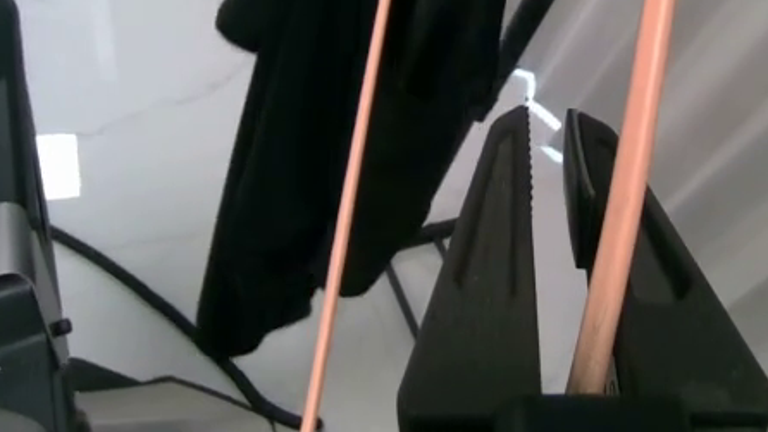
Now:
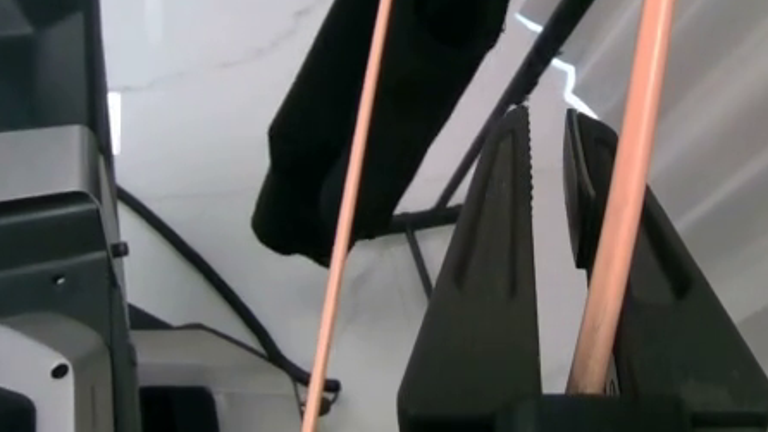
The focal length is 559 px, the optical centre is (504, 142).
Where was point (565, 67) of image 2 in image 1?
[525, 75]
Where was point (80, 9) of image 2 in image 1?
[2, 75]
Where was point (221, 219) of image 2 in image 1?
[185, 264]
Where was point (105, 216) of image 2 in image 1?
[42, 294]
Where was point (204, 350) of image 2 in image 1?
[176, 403]
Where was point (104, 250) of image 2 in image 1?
[42, 332]
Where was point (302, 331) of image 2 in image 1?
[284, 376]
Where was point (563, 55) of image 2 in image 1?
[523, 65]
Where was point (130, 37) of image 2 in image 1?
[76, 81]
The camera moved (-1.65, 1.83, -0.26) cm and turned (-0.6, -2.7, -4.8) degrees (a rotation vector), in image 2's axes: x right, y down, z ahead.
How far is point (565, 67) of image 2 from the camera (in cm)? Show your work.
Same point in image 1: (525, 75)
Lens distortion: small
With the camera's turn undone = (525, 75) rotated by (0.6, 2.7, 4.8) degrees = (557, 72)
Disparity in x = 557 - 565 = -8 px, too small to triangulate
Estimated depth ≈ 182.2 cm
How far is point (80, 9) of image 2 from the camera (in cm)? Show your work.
Same point in image 1: (2, 75)
Lens distortion: too large to triangulate
Estimated depth ≈ 38.8 cm
